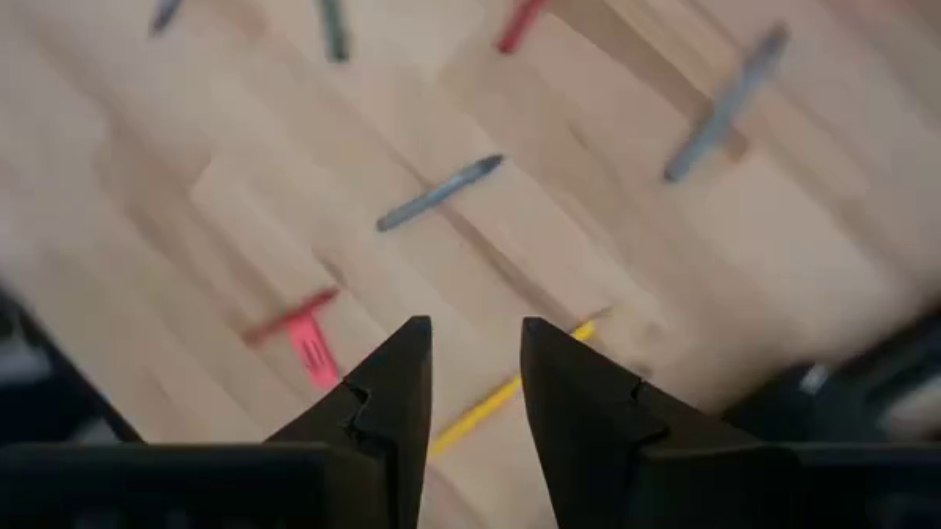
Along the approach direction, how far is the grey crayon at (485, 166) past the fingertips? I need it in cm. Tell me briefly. The axial distance from the jaws to the grey crayon at (485, 166) is 20.1 centimeters.
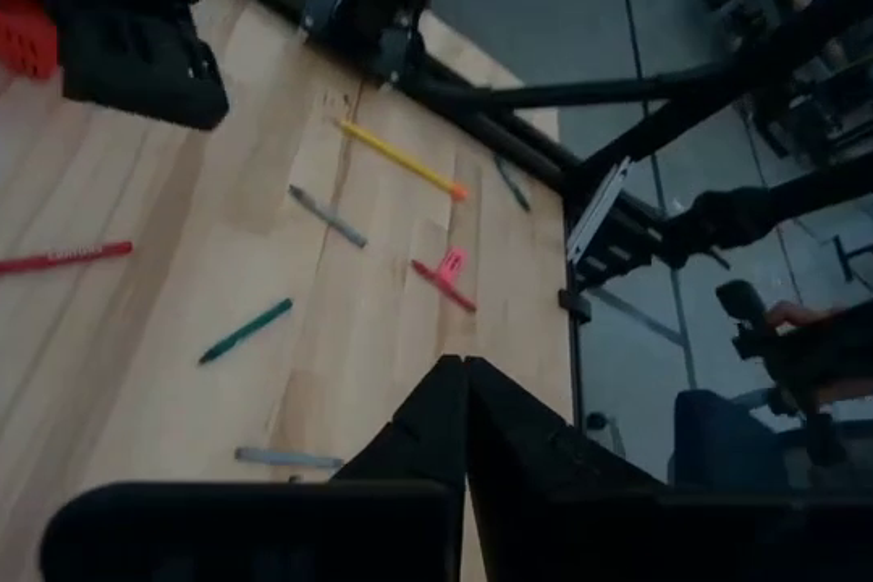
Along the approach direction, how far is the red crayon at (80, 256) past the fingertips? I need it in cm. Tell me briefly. The axial distance from the jaws to the red crayon at (80, 256) is 24.6 centimeters.
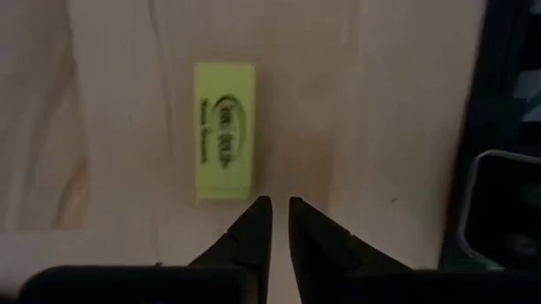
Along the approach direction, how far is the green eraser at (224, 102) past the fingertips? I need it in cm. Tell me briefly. The axial distance from the jaws to the green eraser at (224, 102) is 0.9 centimeters.
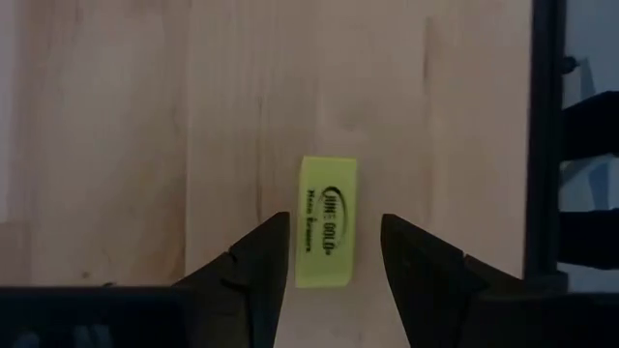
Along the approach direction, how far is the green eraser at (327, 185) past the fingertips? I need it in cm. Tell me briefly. The axial distance from the jaws to the green eraser at (327, 185) is 1.6 centimeters.
